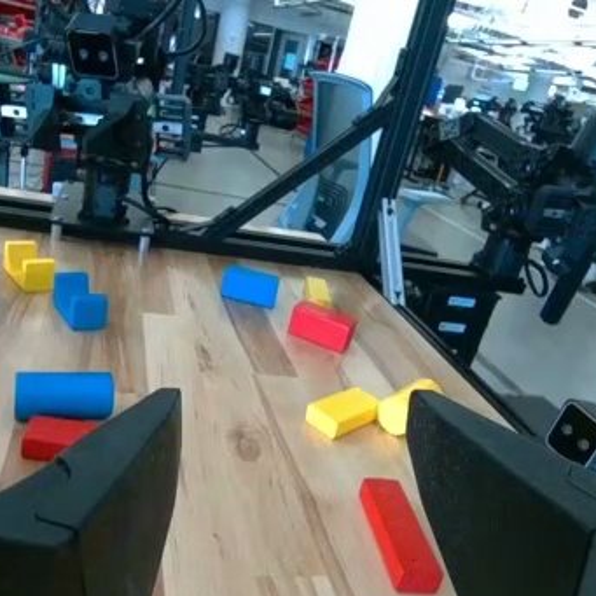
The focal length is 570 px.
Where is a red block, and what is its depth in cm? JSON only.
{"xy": [415, 570], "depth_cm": 30.4}
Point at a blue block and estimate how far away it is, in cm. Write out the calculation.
Location: (247, 285)
Edges: (222, 279), (276, 292)
Size in the image = sqrt((276 - 222)^2 + (292 - 279)^2) = 56 px
Actual size: about 6.3 cm
Distance = focal length * actual size / size in the image = 570 * 6.3 / 56 = 64.1 cm
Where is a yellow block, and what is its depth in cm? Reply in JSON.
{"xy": [345, 411], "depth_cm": 43.7}
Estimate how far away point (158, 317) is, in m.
0.556
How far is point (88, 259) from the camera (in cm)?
65.6
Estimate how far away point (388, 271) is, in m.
0.727
